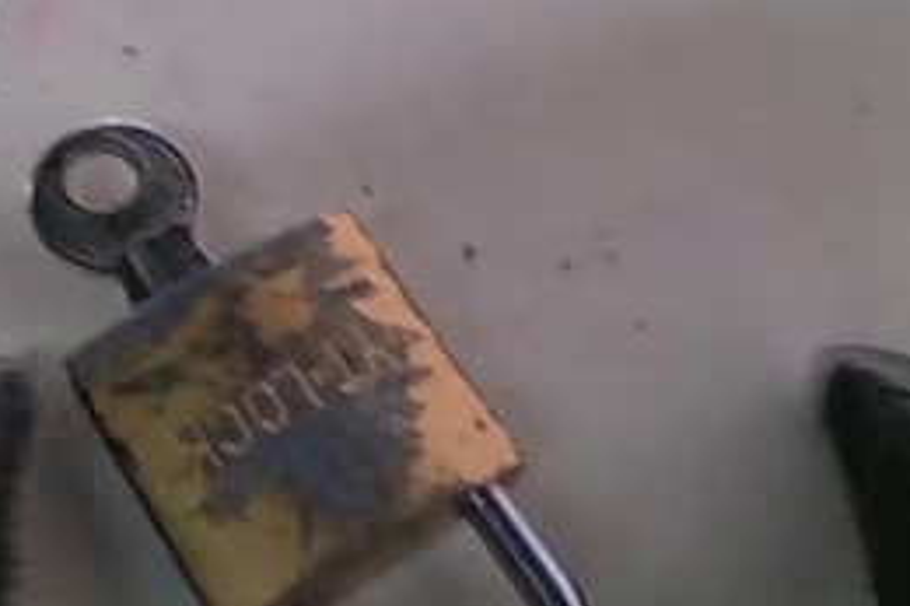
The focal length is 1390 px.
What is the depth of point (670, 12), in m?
0.12
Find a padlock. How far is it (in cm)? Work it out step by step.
Location: (299, 432)
Edges: (170, 544), (457, 369)
Apparent size = √((457 − 170)² + (544 − 369)²) = 336 px
Physical size ≈ 2.3 cm
Depth = focal length × physical size ÷ apparent size = 1390 × 2.3 ÷ 336 = 9.5 cm
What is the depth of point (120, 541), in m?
0.10
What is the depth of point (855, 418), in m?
0.10
